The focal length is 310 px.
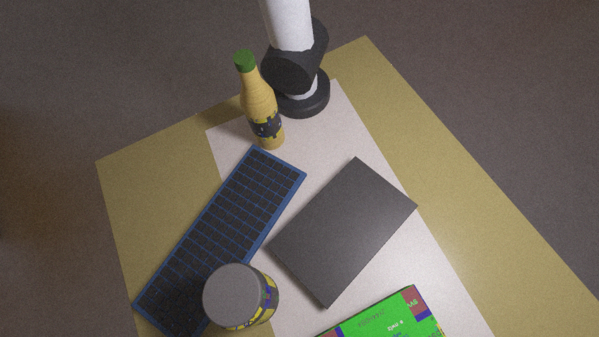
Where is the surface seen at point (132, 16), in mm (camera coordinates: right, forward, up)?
(-1026, 1923, 936)

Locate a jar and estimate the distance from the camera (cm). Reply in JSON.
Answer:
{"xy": [239, 297], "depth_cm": 39.4}

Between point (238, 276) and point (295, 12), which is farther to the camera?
point (295, 12)

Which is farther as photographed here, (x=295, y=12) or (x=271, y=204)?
(x=271, y=204)

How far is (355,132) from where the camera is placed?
0.642m

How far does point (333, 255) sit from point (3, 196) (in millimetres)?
1740

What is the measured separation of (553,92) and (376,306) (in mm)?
1557

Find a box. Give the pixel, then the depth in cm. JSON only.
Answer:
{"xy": [341, 230], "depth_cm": 53.7}

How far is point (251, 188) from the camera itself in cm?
59.3

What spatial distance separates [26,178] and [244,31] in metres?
1.329

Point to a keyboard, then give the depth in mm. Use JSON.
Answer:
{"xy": [218, 241], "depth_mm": 559}

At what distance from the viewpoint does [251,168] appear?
0.613m

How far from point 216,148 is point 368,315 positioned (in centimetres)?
42.4

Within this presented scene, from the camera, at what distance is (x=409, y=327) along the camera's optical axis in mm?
437

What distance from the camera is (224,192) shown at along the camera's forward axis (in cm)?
59.4

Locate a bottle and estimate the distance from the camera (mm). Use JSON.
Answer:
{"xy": [259, 102], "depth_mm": 505}

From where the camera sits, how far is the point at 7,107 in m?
1.705

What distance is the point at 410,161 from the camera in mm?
605

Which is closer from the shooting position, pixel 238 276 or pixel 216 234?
pixel 238 276

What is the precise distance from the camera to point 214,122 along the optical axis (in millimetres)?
683

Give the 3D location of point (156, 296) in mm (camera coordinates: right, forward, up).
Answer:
(-242, 527, -216)
